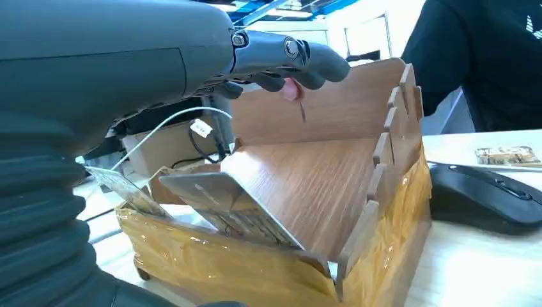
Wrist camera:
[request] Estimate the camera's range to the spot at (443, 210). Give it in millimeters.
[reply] 257 millimeters
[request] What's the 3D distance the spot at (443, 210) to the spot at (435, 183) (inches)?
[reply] 1.0 inches
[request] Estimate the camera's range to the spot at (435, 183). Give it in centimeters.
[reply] 26.4 centimeters
